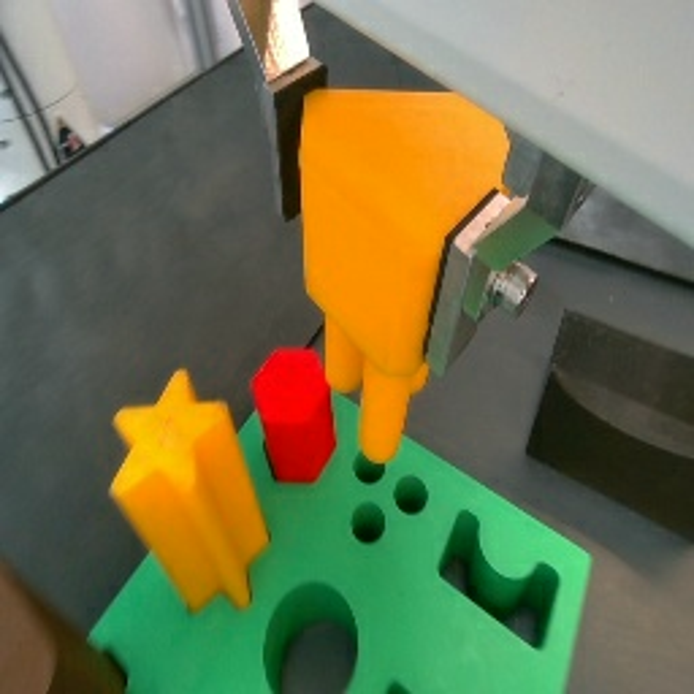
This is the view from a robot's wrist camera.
**For this image, determine the depth of the board at pixel (516, 641). Report lengths in centimetres.**
22.7 cm

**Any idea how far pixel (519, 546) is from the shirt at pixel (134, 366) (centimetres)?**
no shirt visible

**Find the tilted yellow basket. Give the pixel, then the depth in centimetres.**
not visible

